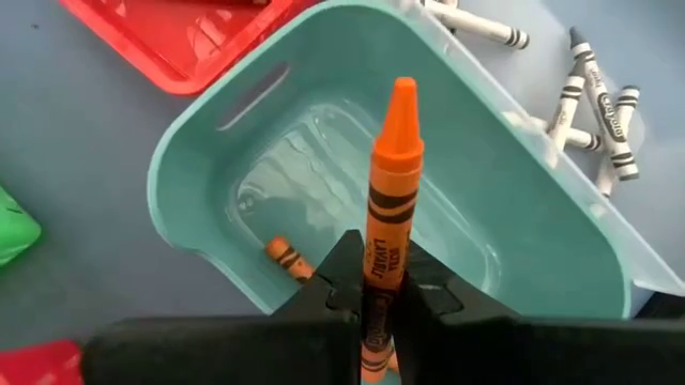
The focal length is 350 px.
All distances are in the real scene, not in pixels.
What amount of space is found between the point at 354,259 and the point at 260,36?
0.248 feet

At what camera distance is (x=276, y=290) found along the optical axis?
0.473 feet

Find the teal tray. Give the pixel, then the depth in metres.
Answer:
(214, 160), 0.134 metres

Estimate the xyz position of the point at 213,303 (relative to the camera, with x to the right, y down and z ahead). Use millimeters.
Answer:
(-55, 48, 149)

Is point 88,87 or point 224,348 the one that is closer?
point 224,348

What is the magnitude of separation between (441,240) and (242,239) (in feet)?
0.309

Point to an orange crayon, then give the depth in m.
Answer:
[387, 203], 0.058 m

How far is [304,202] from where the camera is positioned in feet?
0.523

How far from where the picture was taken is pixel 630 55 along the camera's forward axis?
0.193 m

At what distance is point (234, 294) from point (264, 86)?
8.9 centimetres

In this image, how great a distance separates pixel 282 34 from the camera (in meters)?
0.105

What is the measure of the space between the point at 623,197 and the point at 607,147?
32 mm

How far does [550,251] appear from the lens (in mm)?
146

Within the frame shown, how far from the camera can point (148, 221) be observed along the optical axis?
0.147 meters

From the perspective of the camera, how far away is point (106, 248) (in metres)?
0.143

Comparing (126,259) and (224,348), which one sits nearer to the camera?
(224,348)

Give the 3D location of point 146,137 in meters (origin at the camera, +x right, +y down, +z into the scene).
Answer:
(-0.085, -0.024, 0.151)

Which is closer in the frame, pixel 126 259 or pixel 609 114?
pixel 126 259

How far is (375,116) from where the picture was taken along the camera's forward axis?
6.49 inches
